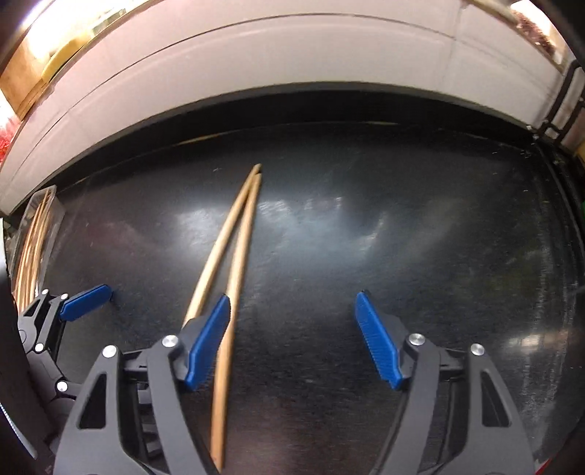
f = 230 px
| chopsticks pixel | (237, 256) |
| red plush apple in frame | no |
